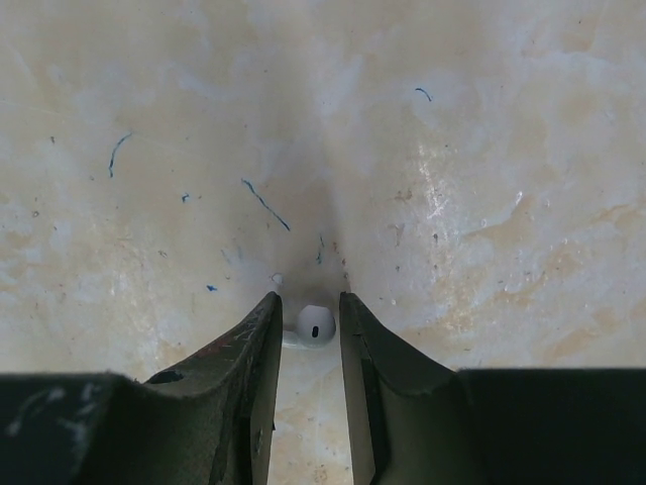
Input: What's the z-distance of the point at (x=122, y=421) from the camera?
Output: Approximately 35 millimeters.
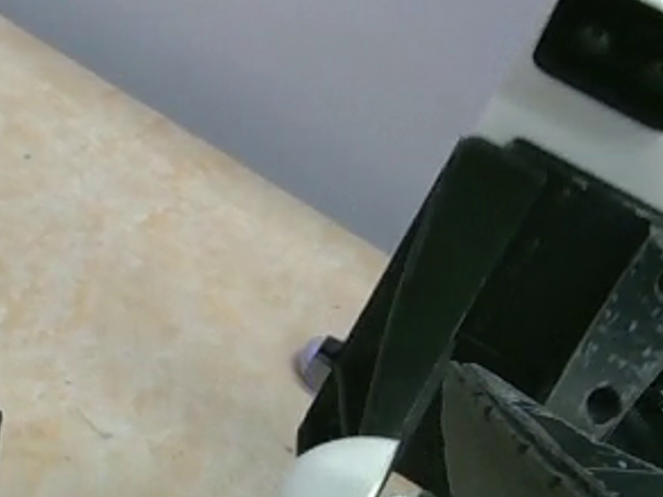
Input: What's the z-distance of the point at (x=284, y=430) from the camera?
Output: Approximately 552 millimeters.
